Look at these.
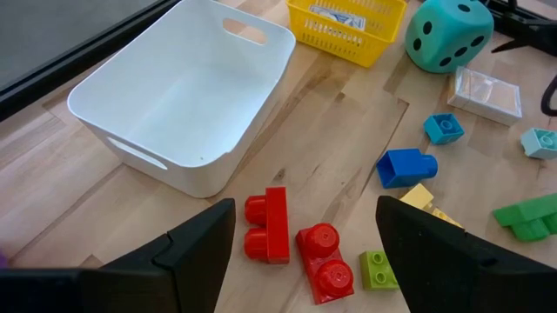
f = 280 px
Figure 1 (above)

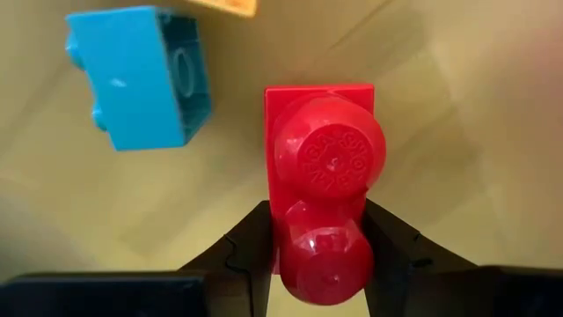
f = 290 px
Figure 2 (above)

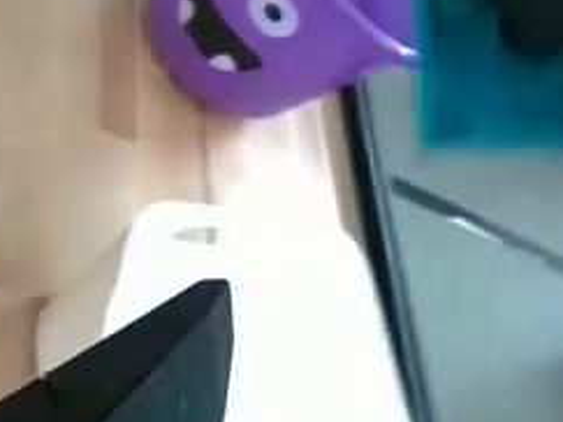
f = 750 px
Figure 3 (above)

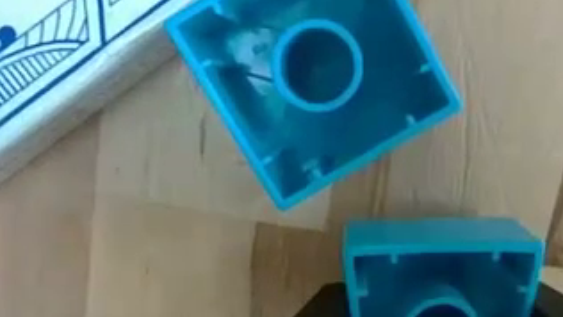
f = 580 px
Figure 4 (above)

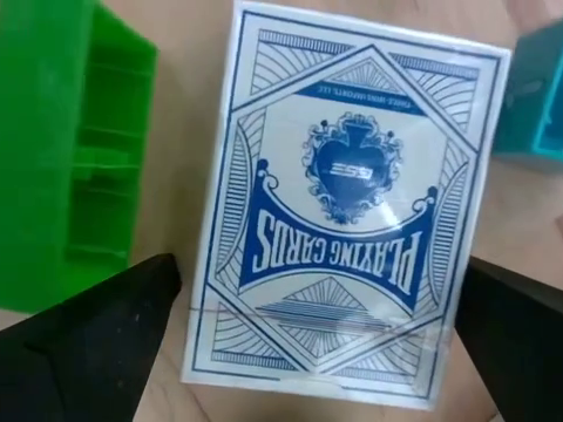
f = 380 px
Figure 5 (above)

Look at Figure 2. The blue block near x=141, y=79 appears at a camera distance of 6.5 cm.
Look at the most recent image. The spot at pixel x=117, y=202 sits 9.1 cm from the camera.
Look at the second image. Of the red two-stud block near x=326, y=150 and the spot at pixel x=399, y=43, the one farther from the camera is the spot at pixel x=399, y=43.
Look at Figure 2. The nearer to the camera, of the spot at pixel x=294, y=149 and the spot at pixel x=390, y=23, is the spot at pixel x=294, y=149.
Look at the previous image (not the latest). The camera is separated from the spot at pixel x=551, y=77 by 10.4 cm.
